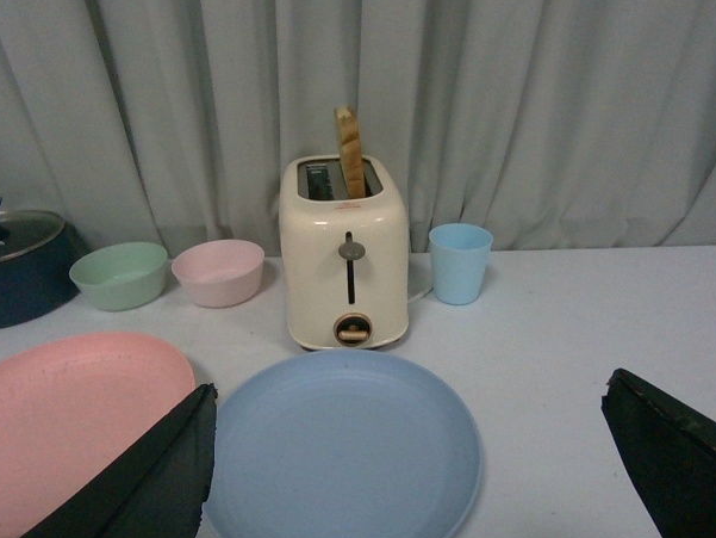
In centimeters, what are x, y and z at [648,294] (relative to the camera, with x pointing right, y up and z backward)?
(38.1, -3.3, -62.2)

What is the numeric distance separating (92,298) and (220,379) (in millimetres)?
232

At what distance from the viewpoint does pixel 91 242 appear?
690 millimetres

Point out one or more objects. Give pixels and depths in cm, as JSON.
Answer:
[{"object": "blue plate", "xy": [340, 455], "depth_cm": 39.7}, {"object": "pink plate", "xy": [66, 406], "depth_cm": 45.4}]

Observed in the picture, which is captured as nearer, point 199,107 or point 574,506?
point 574,506

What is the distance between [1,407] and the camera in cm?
44.8

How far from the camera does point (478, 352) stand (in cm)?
52.7

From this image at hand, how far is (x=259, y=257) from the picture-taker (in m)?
0.659

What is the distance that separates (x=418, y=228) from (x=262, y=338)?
11.23 inches

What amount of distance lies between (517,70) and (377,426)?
0.443 m

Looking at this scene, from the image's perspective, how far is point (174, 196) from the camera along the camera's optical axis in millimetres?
661

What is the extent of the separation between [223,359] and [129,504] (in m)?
0.478

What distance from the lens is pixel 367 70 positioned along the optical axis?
565mm

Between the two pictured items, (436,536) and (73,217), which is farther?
(73,217)

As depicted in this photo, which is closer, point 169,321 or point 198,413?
point 198,413

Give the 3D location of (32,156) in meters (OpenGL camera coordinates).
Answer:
(-0.430, 0.148, -0.620)

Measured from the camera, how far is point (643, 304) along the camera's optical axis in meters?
0.601

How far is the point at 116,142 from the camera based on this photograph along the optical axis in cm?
61.2
